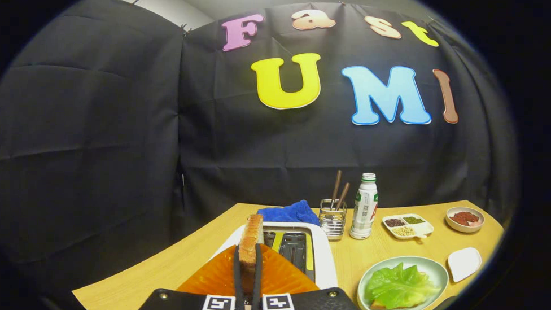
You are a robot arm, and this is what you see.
Q: Pixel [128, 111] is how far from the camera (m)? Tell me briefly.
A: The depth is 0.553 m.
Q: Hey, which is nearer the camera, pixel [182, 173] or pixel [143, 267]? Tell me briefly.
A: Should be pixel [143, 267].
Q: Is pixel [218, 189] further away from the camera than pixel [144, 173]? Reply YES or NO.
A: YES
Q: How far from pixel [128, 111] is pixel [144, 173] (m)? Tell me briefly.
A: I'd say 0.320 m.
Q: How far is pixel [156, 222] from me, looking through this camera (m)? Tell me briefly.
A: Depth: 0.655 m.
Q: For this image, determine the depth of pixel [161, 166]. I need it in m. Tell me briefly.
A: Somewhere near 0.725 m.
